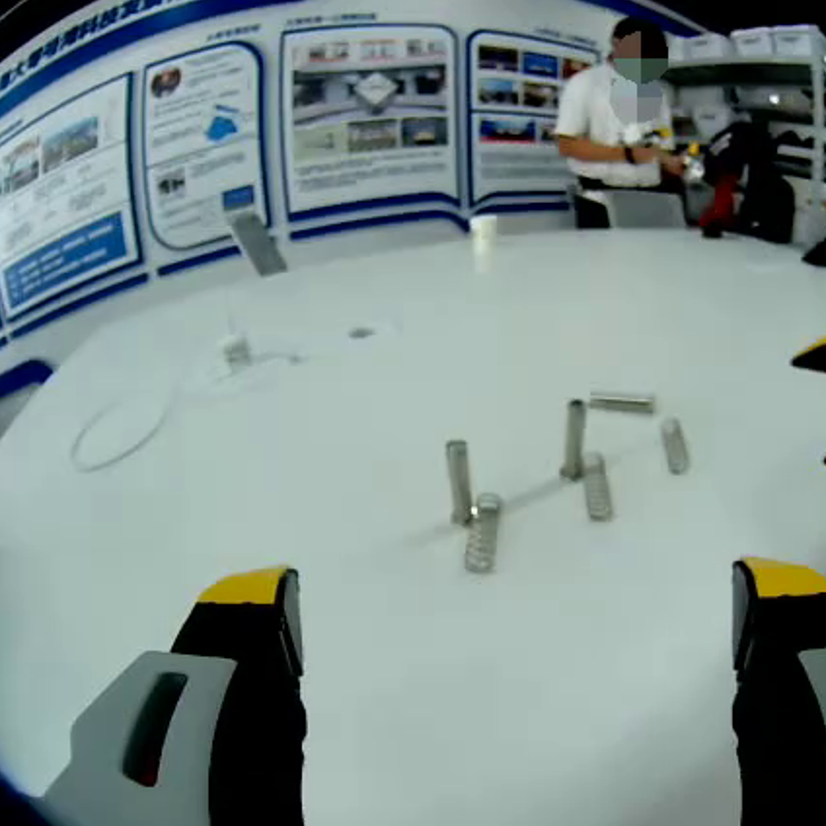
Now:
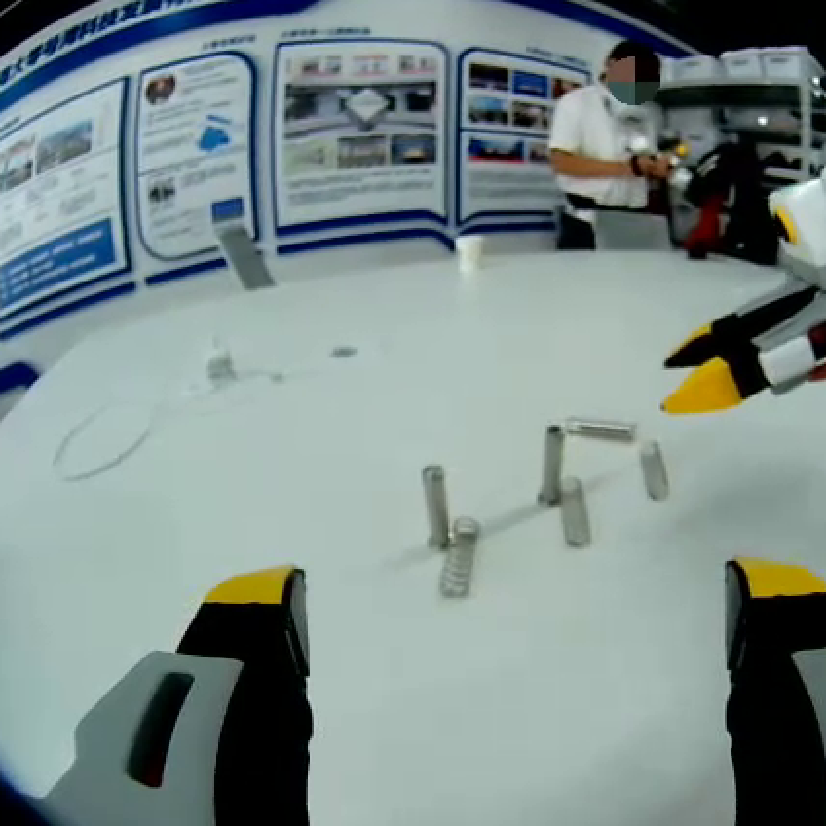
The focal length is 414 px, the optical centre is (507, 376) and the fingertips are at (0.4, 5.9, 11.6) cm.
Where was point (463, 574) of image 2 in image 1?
[487, 549]
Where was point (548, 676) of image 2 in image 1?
[571, 652]
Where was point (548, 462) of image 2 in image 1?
[570, 437]
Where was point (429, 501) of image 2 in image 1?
[452, 476]
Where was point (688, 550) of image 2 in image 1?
[709, 525]
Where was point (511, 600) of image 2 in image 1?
[534, 576]
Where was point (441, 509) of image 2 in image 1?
[464, 484]
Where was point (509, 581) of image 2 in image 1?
[532, 556]
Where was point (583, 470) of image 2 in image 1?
[605, 444]
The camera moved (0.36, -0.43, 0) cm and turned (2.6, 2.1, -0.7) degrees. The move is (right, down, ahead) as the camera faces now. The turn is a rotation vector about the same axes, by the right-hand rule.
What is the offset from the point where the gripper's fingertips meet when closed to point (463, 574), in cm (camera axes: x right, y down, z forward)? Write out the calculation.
Match in image 1: (487, 549)
Lens distortion: too large to triangulate
Depth: about 21.5 cm
Right of the camera: about -2.5 cm
Down from the camera: about 11.2 cm
Offset = (right, down, depth) - fingertips = (-2.5, 11.2, 21.5) - (0.4, 5.9, 11.6) = (-2.9, 5.3, 9.9) cm
Is that point where the fingertips would close? no
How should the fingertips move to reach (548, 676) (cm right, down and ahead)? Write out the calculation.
Match in image 1: (571, 652)
Lens distortion: too large to triangulate
Depth: about 15.7 cm
Right of the camera: about 1.9 cm
Down from the camera: about 14.2 cm
Offset = (right, down, depth) - fingertips = (1.9, 14.2, 15.7) - (0.4, 5.9, 11.6) = (1.5, 8.3, 4.1) cm
Is that point where the fingertips would close? no
